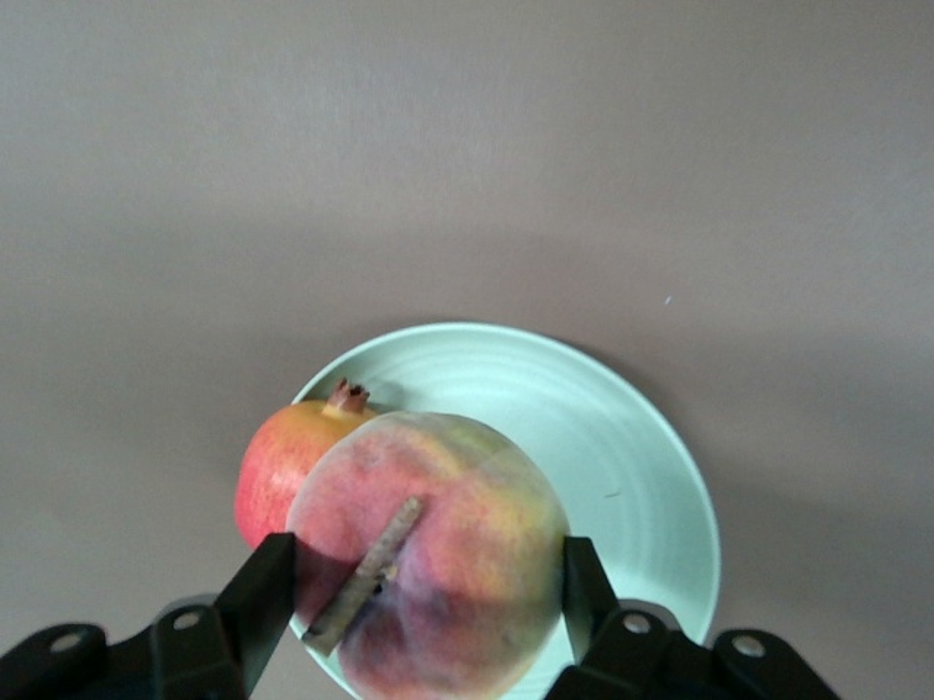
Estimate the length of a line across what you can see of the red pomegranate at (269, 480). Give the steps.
Physical size ≈ 6.4 cm
Edge pixels: (237, 522), (328, 407)
Size in the image = √((328 − 237)² + (522 − 407)²) = 147 px
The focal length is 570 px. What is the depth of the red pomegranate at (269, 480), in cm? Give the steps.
Distance from the camera = focal length × physical size ÷ size in the image = 570 × 6.4 ÷ 147 = 24.8 cm
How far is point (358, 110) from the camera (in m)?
0.268
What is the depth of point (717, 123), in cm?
23.6
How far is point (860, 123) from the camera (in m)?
0.225
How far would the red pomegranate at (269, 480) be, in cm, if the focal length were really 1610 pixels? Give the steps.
Distance from the camera = focal length × physical size ÷ size in the image = 1610 × 6.4 ÷ 147 = 70.1 cm
